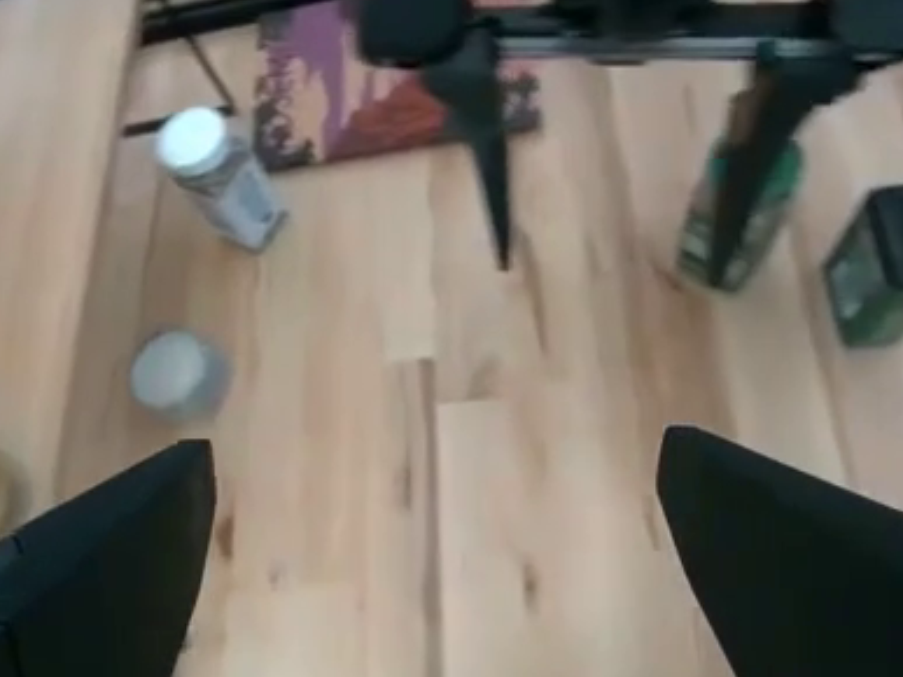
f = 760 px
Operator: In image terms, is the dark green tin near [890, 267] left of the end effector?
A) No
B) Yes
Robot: A) No
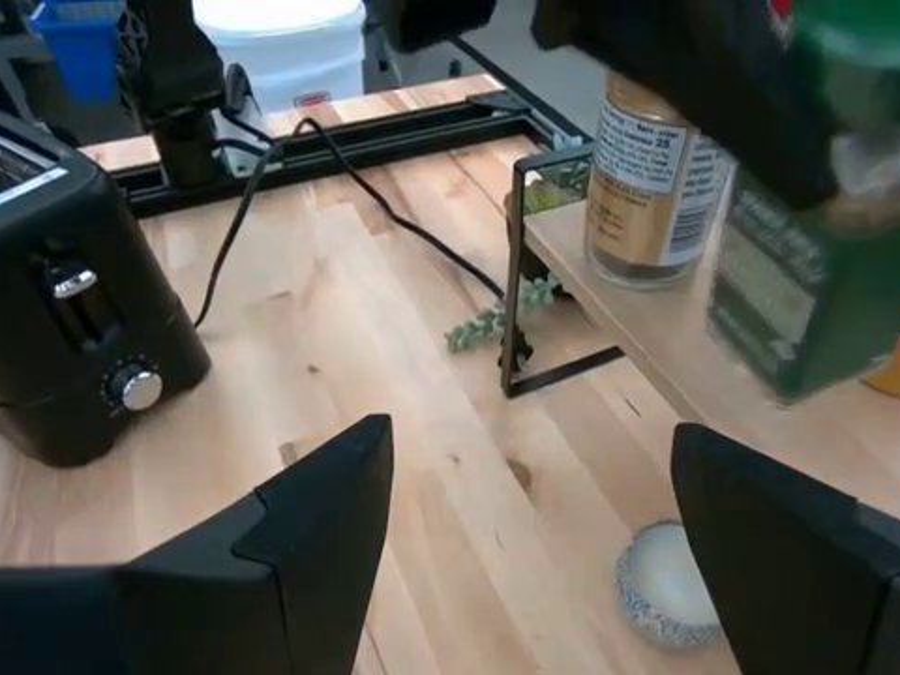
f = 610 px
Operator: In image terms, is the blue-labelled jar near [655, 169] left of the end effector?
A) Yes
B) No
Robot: B) No
